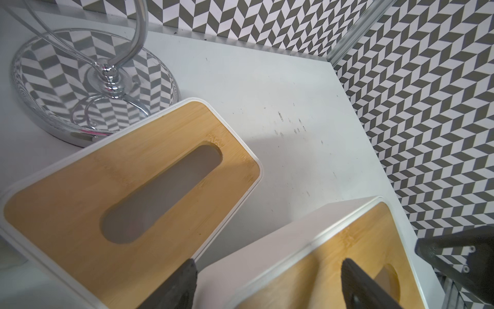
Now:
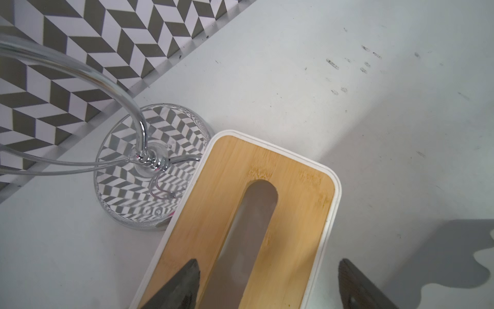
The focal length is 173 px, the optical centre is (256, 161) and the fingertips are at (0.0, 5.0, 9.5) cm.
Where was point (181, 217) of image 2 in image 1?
[133, 133]
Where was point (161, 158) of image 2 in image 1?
[122, 87]
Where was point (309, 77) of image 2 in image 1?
[264, 113]
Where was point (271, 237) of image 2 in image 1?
[206, 183]
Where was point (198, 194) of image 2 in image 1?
[159, 124]
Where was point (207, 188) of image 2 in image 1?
[170, 125]
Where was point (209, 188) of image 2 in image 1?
[171, 126]
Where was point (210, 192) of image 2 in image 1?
[170, 130]
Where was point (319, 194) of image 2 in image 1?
[249, 173]
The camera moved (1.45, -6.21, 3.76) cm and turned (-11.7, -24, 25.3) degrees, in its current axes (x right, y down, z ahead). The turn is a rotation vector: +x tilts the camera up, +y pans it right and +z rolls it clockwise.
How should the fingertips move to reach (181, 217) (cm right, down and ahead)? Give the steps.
In image 1: (133, 133)
Lens distortion: small
Without the rotation = (133, 133) rotated by (11.7, 24, -25.3) degrees = (211, 138)
Disparity in y = 138 - 217 = -79 px
Pixels from centre = 138 - 161 = -23 px
Depth = (focal length * move down - pixels from centre * move ahead) / disparity = (173 * (-6.21) - (-23) * 3.76) / (-79) = (-1074.33 - (-86.48)) / (-79) = -987.85 / (-79) = 12.5 cm
Right of the camera ≈ -5.5 cm
Down from the camera ≈ 3.8 cm
Offset = (right, down, depth) - fingertips = (-5.5, 3.8, 12.5) - (0.0, 5.0, 9.5) = (-5.5, -1.2, 3.0) cm
Would the fingertips close on that exact spot? no
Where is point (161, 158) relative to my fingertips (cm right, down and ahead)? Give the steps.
In image 1: (122, 87)
Lens distortion: small, but non-square pixels can throw off triangulation
Estimated depth ≈ 20.2 cm
Right of the camera = (x - centre x) * depth / focal length = (161 - 256) * 20.2 / 173 = -11.1 cm
Down from the camera = (y - centre y) * depth / focal length = (158 - 161) * 20.2 / 173 = -0.4 cm
Offset = (right, down, depth) - fingertips = (-11.1, -0.4, 20.2) - (0.0, 5.0, 9.5) = (-11.1, -5.4, 10.7) cm
Would the fingertips close on that exact spot? no
